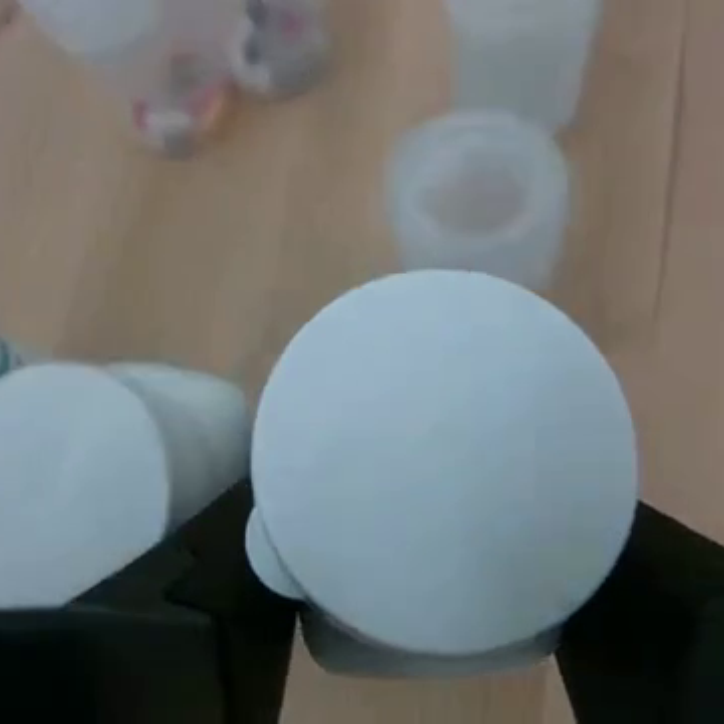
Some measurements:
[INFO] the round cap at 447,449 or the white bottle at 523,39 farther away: The white bottle.
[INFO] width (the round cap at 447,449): 4.0 centimetres.
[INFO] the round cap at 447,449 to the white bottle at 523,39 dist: 10.9 centimetres.
